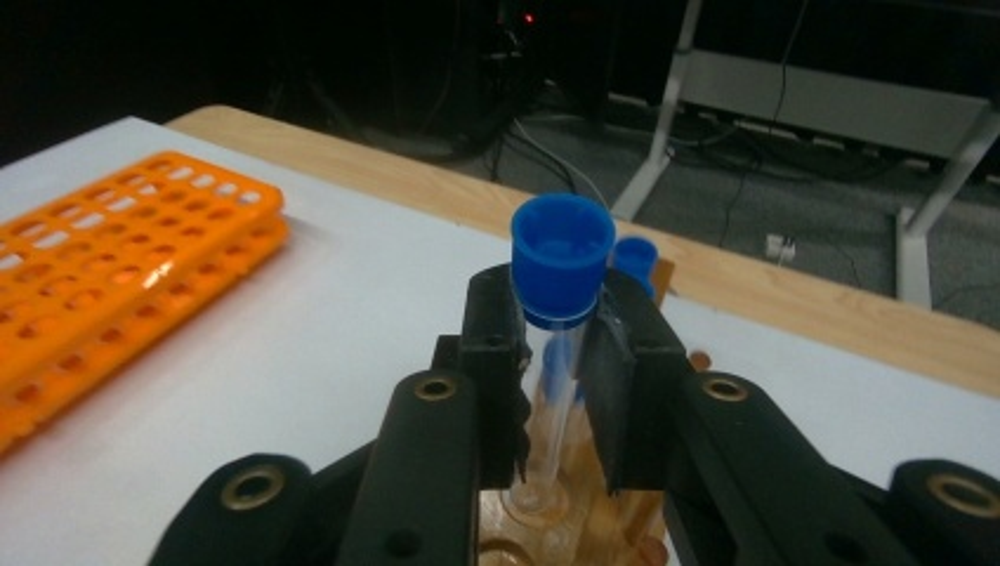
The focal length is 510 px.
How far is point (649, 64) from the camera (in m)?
1.983
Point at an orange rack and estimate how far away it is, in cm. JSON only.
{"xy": [119, 258], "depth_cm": 29.7}
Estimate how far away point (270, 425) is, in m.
0.273
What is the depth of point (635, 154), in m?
1.812
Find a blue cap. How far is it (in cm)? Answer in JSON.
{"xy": [560, 225], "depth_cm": 7.2}
